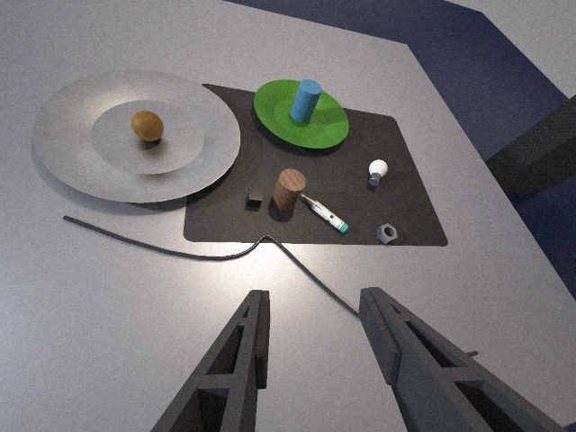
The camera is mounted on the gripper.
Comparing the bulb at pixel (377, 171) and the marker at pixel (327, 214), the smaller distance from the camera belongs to the marker.
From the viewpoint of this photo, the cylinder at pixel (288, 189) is 333 millimeters away.
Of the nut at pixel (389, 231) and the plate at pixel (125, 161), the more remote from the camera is the nut.
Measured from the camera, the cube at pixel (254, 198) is 351 millimeters away.
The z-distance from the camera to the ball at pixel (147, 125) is 340 millimeters.
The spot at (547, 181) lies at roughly 1899 millimeters from the camera.
